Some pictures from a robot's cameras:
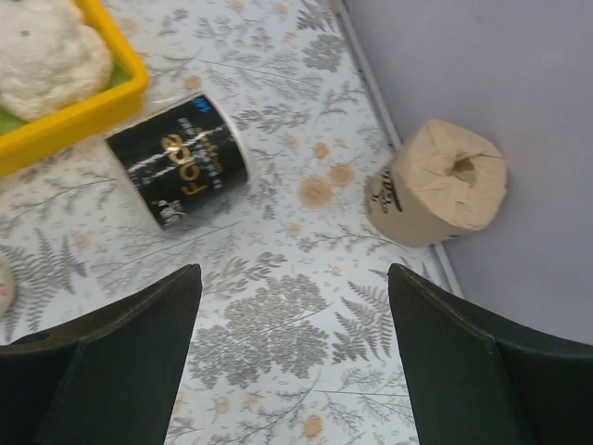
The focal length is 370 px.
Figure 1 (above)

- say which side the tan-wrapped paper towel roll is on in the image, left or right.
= right
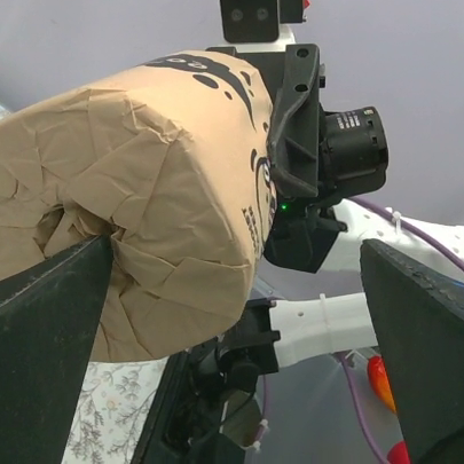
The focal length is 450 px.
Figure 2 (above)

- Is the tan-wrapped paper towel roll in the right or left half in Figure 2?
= left
